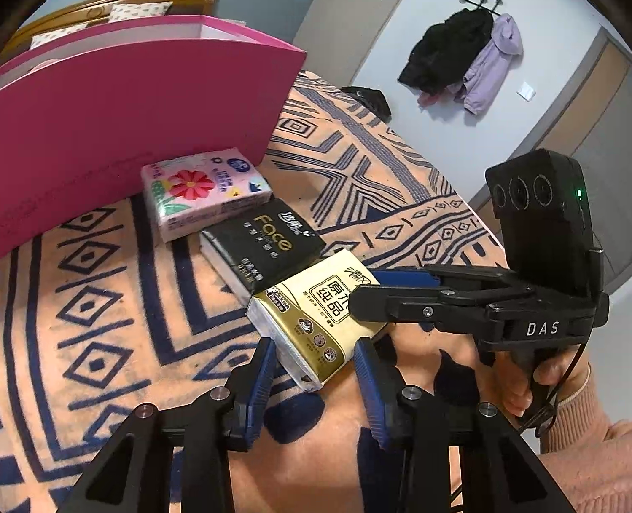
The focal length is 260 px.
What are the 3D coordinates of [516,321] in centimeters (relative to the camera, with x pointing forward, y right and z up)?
(8.6, 8.8, -2.7)

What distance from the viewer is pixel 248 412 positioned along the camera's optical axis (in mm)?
67

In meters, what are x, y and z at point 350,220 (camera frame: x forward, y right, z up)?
(0.216, 0.029, 0.030)

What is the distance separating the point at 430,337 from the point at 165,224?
0.188 m

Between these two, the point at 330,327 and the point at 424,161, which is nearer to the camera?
the point at 330,327

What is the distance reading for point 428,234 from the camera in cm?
25.7

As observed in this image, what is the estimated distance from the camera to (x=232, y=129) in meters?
0.159

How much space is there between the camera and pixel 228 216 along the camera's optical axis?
15.0 cm

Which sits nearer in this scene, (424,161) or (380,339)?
(380,339)

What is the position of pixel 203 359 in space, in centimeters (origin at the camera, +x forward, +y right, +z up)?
(10.9, -5.4, -4.8)

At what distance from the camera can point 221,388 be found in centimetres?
7.5

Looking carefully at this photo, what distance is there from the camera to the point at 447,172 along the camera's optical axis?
1292mm

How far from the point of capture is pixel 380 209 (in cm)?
24.7

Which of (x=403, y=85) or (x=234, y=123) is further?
(x=403, y=85)

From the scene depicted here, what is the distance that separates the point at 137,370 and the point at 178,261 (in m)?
0.064

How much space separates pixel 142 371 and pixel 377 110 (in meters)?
1.633

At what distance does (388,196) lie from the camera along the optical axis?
0.883 ft

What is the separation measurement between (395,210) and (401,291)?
0.523 feet

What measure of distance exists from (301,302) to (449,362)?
12.8cm

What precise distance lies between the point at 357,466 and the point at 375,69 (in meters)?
1.905

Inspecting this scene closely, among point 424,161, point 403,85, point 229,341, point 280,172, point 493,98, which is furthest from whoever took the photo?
point 403,85

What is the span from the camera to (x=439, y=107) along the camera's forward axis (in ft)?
3.882

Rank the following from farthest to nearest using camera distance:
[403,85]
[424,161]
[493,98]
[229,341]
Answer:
[403,85] → [493,98] → [424,161] → [229,341]
